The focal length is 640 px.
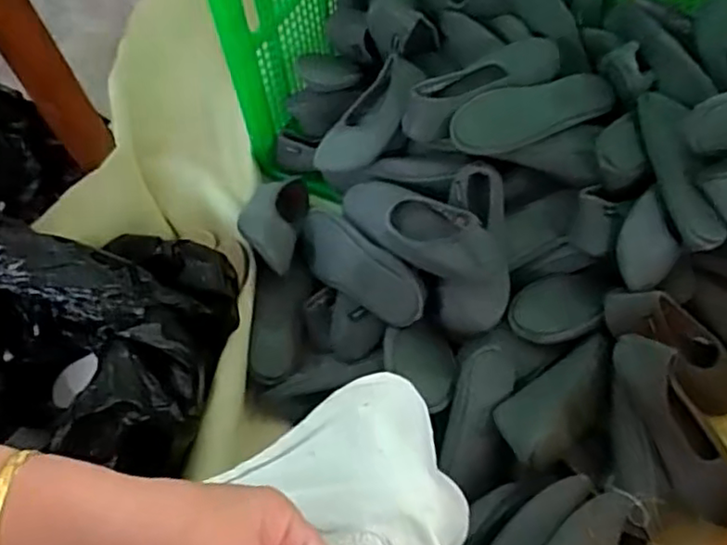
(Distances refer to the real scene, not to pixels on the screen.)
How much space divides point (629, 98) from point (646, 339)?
0.338 meters

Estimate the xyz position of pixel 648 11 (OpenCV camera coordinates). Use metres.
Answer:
(0.480, -0.439, 1.075)

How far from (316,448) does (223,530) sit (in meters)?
0.138

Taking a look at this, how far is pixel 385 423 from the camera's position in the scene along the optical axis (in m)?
0.433

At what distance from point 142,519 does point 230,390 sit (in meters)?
0.526

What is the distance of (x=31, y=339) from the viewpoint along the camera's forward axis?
0.759 m

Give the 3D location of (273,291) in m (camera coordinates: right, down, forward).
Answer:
(-0.128, 0.027, 0.904)

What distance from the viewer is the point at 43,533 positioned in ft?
0.890

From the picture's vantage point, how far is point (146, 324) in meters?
0.687

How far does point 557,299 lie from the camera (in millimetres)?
846

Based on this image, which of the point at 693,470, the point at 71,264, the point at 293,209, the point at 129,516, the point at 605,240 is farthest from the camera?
the point at 293,209

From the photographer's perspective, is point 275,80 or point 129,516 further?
point 275,80

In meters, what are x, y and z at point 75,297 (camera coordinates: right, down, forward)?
(-0.298, 0.026, 0.661)

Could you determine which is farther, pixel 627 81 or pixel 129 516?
pixel 627 81

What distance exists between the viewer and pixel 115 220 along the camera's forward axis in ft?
3.394

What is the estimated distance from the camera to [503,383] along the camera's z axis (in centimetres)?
76.3

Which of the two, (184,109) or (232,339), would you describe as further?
(184,109)

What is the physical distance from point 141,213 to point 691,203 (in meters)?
0.814

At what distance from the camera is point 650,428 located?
0.762m

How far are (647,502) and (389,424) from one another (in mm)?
436

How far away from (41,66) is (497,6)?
27.67 inches

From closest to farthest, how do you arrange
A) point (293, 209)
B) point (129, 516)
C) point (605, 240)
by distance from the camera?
point (129, 516) → point (605, 240) → point (293, 209)

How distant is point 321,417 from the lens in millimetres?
440
